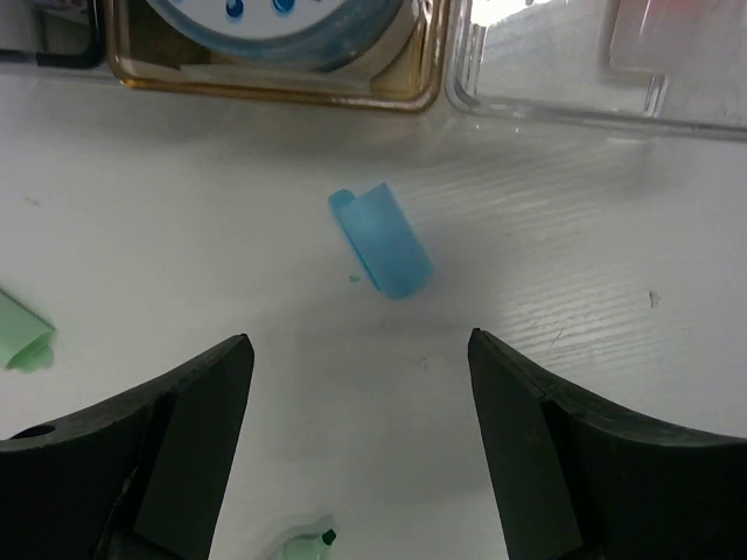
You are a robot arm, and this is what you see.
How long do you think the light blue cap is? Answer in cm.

roughly 4.1 cm

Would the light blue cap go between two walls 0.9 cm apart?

no

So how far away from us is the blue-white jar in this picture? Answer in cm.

roughly 9.3 cm

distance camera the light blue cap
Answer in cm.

roughly 16.2 cm

